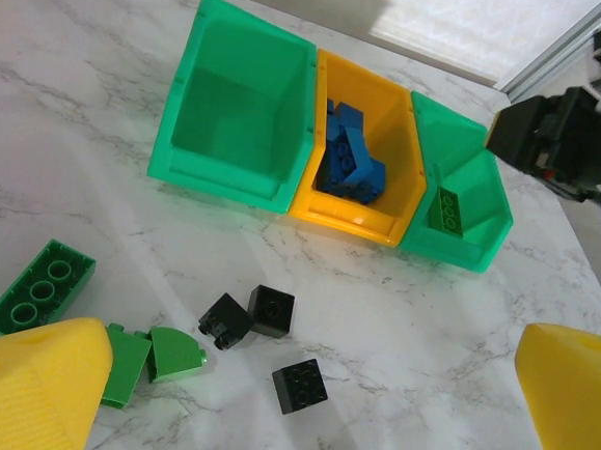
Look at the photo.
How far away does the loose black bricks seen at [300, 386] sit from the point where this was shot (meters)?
Maybe 0.302 m.

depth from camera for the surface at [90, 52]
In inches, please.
The depth is 15.0 in.

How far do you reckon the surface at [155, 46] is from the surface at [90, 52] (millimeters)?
Approximately 66 mm.

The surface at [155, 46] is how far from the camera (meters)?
The surface at [155, 46] sits about 0.421 m away.

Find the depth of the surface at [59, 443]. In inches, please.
It's 3.2 in away.

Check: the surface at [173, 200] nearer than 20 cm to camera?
no

